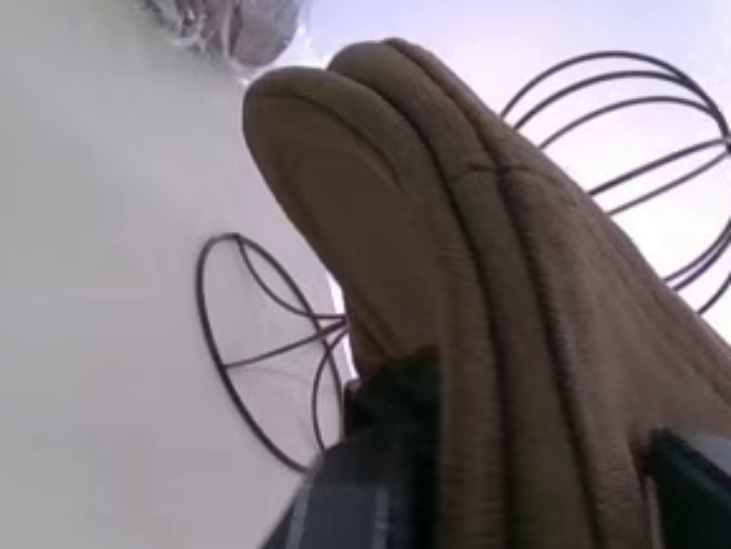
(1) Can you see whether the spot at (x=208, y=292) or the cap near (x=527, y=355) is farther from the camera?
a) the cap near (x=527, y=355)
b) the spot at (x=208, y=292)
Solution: b) the spot at (x=208, y=292)
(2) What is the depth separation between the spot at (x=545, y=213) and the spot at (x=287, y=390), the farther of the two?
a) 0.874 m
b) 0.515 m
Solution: b) 0.515 m
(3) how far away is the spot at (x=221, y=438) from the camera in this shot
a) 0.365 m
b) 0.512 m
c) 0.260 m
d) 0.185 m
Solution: b) 0.512 m
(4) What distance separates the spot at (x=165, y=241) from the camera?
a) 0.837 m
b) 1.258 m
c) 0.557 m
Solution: c) 0.557 m
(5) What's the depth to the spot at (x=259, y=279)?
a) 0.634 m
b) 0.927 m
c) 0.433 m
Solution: a) 0.634 m
